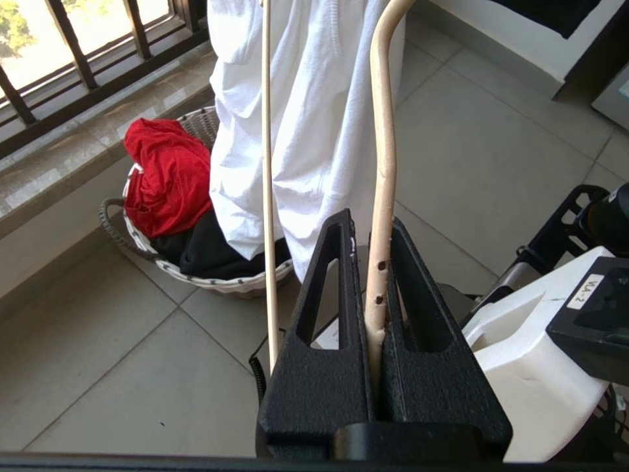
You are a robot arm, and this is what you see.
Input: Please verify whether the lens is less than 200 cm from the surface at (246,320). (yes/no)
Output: Yes.
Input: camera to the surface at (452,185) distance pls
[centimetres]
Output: The surface at (452,185) sits about 123.4 cm away.
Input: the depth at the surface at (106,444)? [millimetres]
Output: The surface at (106,444) sits about 841 mm away.
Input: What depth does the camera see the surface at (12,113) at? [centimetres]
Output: 75.4 cm or so.
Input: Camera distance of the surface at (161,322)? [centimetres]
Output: Roughly 95.7 cm.
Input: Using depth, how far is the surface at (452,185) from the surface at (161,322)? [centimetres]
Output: It's about 86.5 cm.
